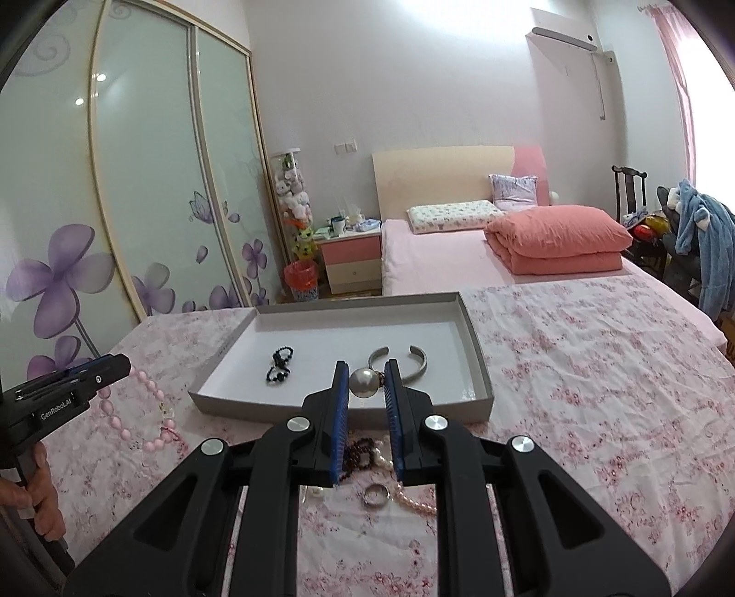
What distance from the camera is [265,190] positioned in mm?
2112

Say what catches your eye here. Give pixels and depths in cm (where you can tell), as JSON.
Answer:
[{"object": "large pearl", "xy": [364, 381], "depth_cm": 12.1}, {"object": "silver ring", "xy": [376, 496]}]

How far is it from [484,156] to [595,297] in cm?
201.3

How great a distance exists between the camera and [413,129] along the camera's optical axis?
6.398 feet

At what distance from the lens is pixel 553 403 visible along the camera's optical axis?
0.740 feet

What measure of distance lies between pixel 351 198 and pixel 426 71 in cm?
128.8

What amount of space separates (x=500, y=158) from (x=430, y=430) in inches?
96.14

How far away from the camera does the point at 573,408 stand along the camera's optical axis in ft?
0.694

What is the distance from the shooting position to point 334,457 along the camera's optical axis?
0.211 ft

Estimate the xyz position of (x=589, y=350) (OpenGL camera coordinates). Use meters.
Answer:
(0.281, -0.066, -0.273)

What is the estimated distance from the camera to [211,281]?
141.5 cm

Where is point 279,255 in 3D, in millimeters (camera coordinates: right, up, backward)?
(-751, 363, -2321)

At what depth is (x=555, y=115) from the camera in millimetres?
1707

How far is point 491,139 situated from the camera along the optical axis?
6.278 feet

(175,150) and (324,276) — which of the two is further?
(324,276)

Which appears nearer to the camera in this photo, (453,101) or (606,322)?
(606,322)

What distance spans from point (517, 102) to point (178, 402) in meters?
2.757

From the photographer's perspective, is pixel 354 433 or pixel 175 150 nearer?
pixel 354 433
